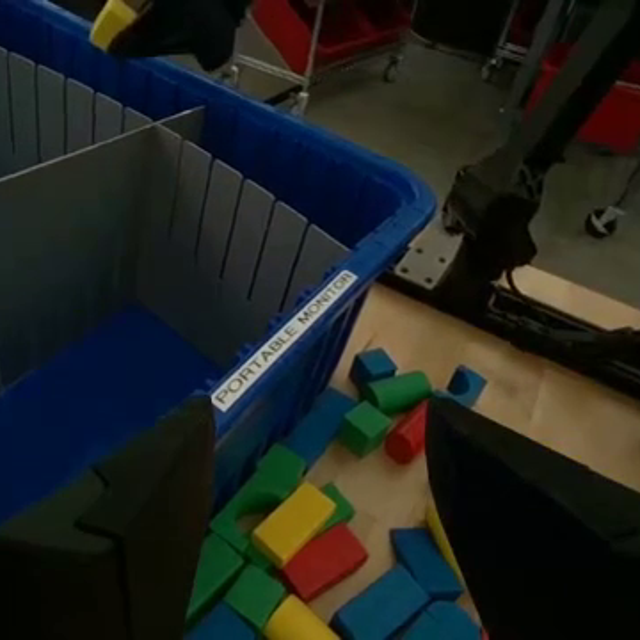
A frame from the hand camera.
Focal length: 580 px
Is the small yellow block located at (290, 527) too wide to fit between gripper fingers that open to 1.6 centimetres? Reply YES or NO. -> YES
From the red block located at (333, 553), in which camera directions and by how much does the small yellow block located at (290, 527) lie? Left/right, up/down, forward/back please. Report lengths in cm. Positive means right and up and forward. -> -3, +2, -1
